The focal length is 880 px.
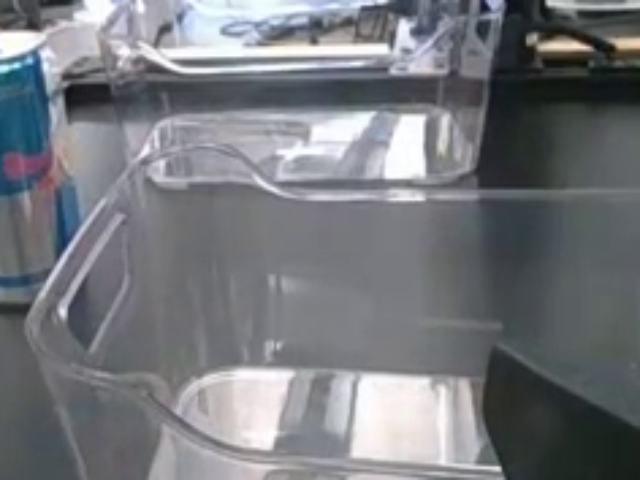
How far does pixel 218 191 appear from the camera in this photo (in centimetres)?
36.8

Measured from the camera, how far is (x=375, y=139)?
0.651 metres

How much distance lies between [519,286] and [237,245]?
114mm

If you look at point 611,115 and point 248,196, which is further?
point 611,115

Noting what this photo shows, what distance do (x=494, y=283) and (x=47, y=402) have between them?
0.197 meters

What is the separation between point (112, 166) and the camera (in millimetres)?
630

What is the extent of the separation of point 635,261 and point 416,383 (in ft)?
0.317

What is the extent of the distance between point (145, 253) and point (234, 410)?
78 millimetres

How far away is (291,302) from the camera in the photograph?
395mm

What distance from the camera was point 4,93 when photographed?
406mm

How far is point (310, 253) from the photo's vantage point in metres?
0.382

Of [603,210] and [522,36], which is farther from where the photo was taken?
[522,36]

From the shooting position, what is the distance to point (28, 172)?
0.427 meters

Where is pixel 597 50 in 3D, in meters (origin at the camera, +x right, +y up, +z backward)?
(0.211, 0.150, -0.753)

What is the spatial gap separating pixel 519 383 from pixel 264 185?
0.265 m

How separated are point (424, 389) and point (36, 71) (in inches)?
9.26

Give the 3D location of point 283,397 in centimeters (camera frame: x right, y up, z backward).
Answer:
(-1.7, -6.7, -38.3)

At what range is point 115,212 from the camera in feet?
1.084

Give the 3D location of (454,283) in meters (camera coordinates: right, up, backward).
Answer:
(0.052, -0.018, -0.383)

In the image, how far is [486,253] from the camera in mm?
375
